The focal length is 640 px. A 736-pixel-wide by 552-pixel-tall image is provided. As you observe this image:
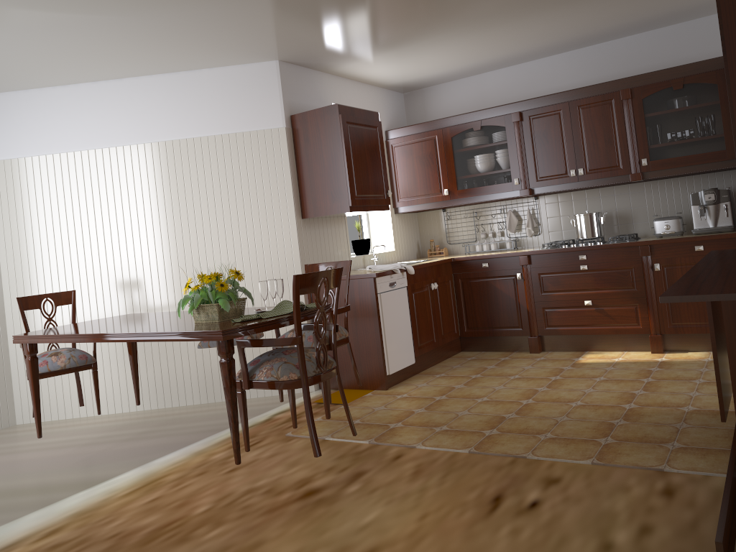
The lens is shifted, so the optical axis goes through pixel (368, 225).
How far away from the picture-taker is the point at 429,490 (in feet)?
8.58

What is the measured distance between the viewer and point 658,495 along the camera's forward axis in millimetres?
2333

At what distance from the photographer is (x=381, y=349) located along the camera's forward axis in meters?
4.38

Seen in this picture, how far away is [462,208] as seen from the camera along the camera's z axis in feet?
19.7

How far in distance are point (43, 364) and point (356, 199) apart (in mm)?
2228

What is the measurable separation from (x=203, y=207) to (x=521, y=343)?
8.96ft

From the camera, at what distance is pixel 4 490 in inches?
127

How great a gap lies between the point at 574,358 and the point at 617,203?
139cm

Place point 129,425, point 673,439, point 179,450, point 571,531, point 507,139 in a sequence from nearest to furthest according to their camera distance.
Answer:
point 571,531
point 673,439
point 179,450
point 129,425
point 507,139

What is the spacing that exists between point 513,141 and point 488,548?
12.1ft

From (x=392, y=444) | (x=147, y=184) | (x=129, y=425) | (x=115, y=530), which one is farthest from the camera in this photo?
(x=147, y=184)

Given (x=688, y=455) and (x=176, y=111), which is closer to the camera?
(x=688, y=455)

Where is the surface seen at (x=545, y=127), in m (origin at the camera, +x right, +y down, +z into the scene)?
(1.42, -0.78, 5.08)

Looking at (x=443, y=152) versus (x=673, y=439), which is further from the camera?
(x=443, y=152)

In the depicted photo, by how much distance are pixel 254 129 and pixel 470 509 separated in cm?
316

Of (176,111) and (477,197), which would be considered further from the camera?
(477,197)

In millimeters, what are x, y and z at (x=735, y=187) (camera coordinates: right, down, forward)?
(2766, -285, 4781)

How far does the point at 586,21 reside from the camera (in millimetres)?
4634

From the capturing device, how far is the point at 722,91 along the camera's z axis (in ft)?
14.4

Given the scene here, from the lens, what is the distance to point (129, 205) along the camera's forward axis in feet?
15.4

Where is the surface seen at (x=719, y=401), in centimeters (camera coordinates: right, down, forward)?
(145, 73, 262)

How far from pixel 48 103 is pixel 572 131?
399 centimetres

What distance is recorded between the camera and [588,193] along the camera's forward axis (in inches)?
211
